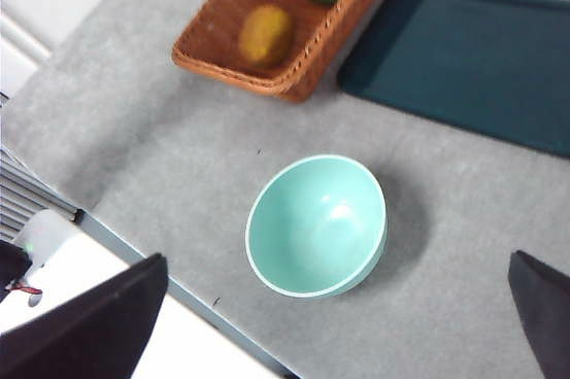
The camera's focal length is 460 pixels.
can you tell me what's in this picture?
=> an empty mint green bowl sits on a grey surface, with a brown woven basket holding a yellowish item and a dark tray behind it, and dark gripper fingers at the edges.
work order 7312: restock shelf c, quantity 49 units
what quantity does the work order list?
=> the work order lists 49 units.
nearer the camera? the object at (499, 65) or the yellowish fruit at (264, 35)
=> the object at (499, 65)
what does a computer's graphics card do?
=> it processes and renders the images that get shown on the screen.
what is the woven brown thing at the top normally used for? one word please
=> storage
